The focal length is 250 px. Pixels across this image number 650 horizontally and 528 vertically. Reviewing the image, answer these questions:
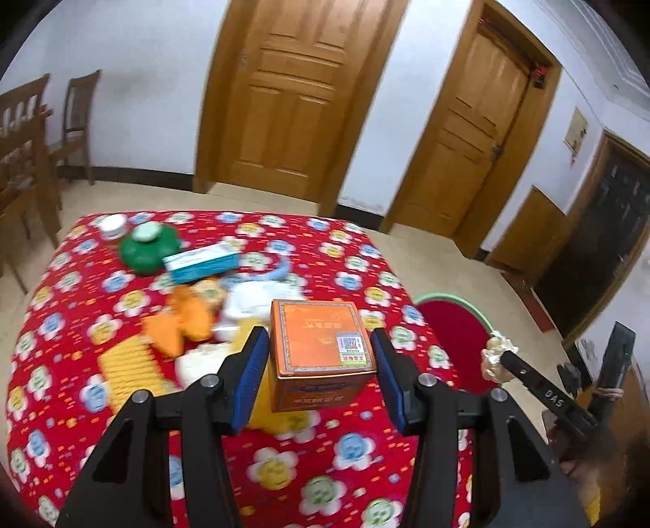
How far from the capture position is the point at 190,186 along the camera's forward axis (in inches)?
57.87

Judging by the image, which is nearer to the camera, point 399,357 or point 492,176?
point 399,357

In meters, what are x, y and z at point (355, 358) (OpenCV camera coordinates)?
(0.015, 0.040, 0.105)

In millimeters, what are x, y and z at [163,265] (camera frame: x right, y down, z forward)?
(-203, -4, 273)

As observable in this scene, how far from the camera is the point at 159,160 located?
1320mm

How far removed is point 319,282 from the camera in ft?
1.117

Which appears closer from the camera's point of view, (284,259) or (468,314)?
(284,259)

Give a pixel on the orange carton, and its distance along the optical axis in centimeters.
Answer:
(321,345), 10.7 centimeters

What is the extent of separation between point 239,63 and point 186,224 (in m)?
1.494

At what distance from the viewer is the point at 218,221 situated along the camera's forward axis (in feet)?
1.252

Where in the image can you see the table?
[61, 366]

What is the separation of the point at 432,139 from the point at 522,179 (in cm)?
92.1

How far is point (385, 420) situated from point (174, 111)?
1.748 meters

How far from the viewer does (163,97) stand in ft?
3.423

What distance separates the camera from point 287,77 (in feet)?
4.026

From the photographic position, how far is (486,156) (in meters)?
1.592

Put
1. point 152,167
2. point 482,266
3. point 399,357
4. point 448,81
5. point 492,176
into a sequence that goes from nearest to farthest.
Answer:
1. point 399,357
2. point 448,81
3. point 152,167
4. point 492,176
5. point 482,266

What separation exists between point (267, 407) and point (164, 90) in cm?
174.3

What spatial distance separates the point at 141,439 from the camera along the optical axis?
0.042 m
